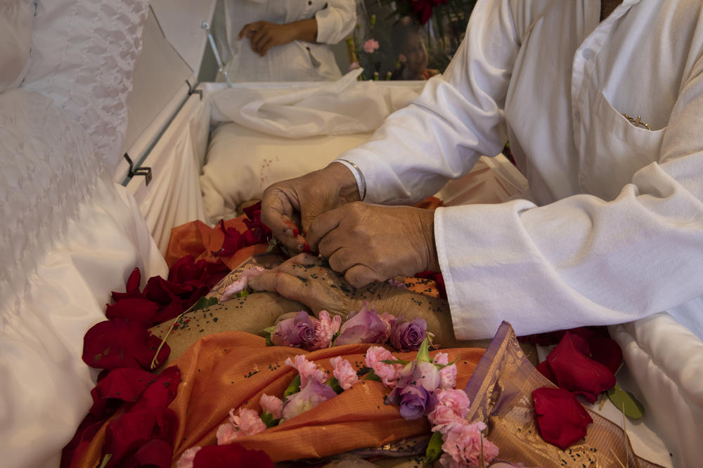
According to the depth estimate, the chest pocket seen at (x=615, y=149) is 642 mm from the camera.
